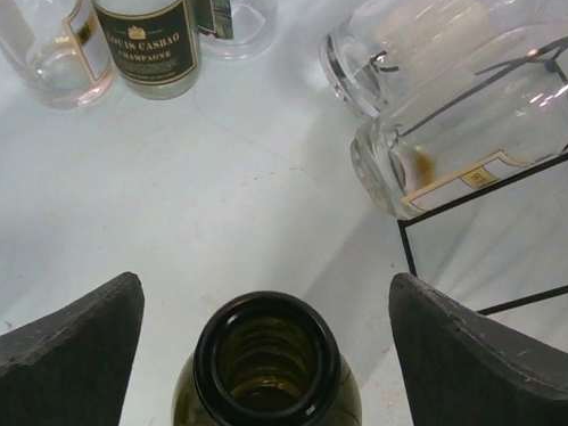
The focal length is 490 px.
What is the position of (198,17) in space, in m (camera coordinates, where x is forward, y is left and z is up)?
(0.451, 0.079, 0.179)

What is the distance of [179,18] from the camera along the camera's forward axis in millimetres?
401

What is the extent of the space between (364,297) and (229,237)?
12.2 cm

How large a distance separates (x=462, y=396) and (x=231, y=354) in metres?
0.047

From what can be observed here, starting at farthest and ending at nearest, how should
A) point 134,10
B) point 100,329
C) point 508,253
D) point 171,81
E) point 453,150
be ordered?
1. point 171,81
2. point 508,253
3. point 134,10
4. point 453,150
5. point 100,329

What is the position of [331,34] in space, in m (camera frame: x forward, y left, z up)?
(0.419, -0.040, 0.150)

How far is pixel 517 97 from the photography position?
32.6 centimetres

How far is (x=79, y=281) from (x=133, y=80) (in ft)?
0.619

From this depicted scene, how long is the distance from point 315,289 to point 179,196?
14.4 cm

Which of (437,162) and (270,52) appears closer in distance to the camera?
(437,162)

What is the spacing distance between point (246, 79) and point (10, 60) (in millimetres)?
213

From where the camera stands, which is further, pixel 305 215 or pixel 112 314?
pixel 305 215

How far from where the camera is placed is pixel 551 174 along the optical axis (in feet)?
1.490

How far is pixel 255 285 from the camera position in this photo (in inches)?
15.60

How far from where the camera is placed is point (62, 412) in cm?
9.2

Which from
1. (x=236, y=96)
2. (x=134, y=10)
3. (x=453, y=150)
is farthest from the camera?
(x=236, y=96)

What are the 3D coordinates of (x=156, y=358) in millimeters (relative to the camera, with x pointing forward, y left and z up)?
(367, 97, -111)

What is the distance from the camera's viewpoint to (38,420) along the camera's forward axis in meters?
0.083

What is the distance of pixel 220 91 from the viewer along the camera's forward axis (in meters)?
0.484

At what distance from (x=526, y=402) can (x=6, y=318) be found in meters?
0.402

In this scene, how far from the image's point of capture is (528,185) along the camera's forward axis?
448 mm

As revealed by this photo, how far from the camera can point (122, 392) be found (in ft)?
0.422

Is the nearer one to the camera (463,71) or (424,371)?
(424,371)
